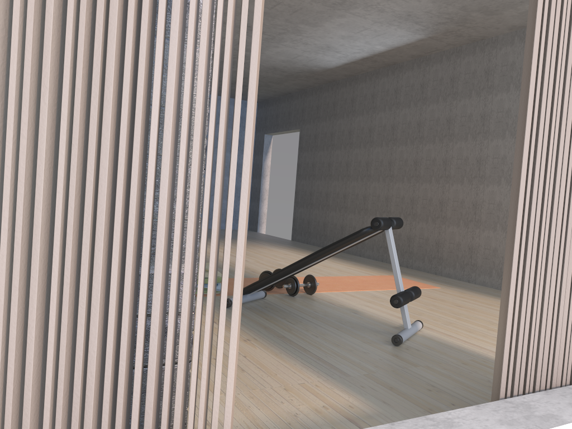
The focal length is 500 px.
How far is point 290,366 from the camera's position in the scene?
2.44 metres

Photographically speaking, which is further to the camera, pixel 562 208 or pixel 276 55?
pixel 276 55

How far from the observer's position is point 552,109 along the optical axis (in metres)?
1.60

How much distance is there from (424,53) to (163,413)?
6.15 m

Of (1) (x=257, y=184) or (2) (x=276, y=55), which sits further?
(1) (x=257, y=184)

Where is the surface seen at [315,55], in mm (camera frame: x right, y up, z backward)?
(400, 2174, -6752)

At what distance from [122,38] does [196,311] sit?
572 mm

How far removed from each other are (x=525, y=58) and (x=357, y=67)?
5.90 m

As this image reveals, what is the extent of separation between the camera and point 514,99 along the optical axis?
5245 mm

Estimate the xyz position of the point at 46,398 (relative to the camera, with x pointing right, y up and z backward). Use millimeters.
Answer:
(-445, -342, -919)

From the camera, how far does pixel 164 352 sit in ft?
5.09

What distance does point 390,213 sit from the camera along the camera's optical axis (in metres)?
6.84

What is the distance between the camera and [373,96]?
728 centimetres

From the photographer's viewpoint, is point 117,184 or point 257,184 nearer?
point 117,184

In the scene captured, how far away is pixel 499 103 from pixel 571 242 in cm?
415

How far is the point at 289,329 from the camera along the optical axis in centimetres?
311

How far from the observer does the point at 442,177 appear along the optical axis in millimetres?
6055

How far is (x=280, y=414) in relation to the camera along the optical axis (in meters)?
1.91

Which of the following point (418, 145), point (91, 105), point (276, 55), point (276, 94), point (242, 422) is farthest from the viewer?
point (276, 94)

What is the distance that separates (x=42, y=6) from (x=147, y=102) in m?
0.24

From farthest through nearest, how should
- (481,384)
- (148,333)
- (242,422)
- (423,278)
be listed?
(423,278)
(481,384)
(242,422)
(148,333)

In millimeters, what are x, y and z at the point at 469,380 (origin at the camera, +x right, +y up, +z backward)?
(904, -819, -2441)

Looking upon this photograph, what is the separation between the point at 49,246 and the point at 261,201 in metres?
9.50
